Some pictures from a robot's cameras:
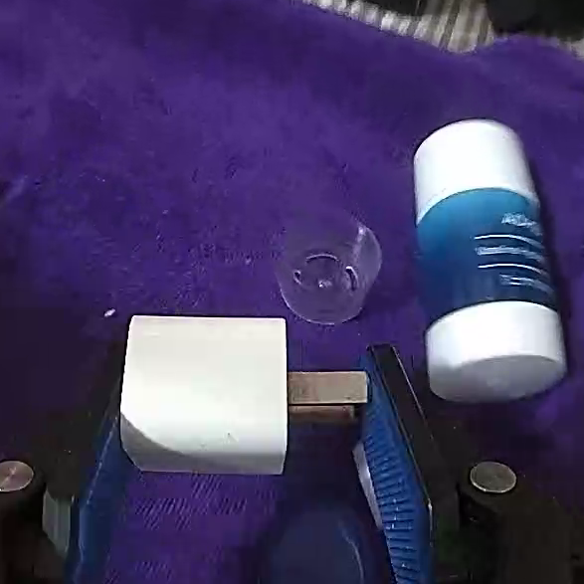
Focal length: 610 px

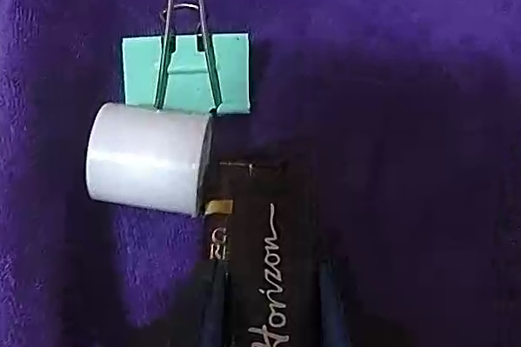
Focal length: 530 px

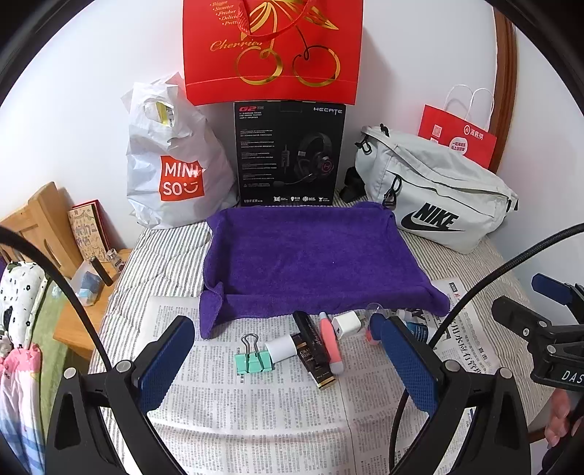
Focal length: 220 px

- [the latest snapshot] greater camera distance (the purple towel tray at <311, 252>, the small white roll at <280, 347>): The purple towel tray
